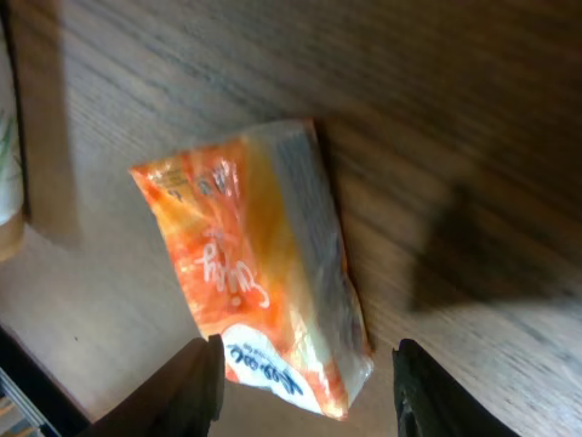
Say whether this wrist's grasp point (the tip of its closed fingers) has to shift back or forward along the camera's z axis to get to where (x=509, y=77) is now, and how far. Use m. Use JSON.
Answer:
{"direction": "back", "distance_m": 0.022}

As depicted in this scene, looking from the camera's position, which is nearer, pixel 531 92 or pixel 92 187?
pixel 531 92

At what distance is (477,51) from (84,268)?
8.48 inches

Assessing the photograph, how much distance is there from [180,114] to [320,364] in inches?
3.48

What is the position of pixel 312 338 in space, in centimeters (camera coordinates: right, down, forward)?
(0.5, 2.9, 9.5)

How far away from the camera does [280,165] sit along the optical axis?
8.7cm

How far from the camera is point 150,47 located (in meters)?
0.125

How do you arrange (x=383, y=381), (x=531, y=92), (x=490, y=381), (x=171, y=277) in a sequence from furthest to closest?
(x=171, y=277), (x=383, y=381), (x=490, y=381), (x=531, y=92)

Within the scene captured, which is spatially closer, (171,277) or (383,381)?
(383,381)

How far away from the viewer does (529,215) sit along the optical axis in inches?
3.16

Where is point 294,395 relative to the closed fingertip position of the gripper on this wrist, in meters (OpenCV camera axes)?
(0.000, 0.013, 0.011)

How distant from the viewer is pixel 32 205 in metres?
0.224

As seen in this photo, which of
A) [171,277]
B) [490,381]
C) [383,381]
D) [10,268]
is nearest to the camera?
[490,381]

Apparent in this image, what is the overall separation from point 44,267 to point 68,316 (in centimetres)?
3.5

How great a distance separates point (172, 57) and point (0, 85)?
9.7 cm

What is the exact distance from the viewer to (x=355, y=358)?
0.357 feet

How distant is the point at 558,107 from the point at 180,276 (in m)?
0.102

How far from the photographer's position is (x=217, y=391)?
95mm

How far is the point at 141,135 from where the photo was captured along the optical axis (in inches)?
5.69

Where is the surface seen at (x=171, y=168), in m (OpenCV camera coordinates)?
(-0.030, -0.013, 0.101)

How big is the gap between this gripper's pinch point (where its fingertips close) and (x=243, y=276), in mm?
24

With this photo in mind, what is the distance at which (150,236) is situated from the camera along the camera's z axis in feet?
0.543

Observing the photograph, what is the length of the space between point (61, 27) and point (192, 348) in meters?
0.134

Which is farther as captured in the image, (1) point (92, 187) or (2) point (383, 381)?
(1) point (92, 187)

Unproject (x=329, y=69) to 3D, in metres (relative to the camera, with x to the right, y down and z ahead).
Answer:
(0.009, -0.036, 0.094)

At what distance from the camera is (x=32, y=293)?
11.20 inches

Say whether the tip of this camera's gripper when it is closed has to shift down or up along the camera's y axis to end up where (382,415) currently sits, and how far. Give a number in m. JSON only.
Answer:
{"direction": "down", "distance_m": 0.030}
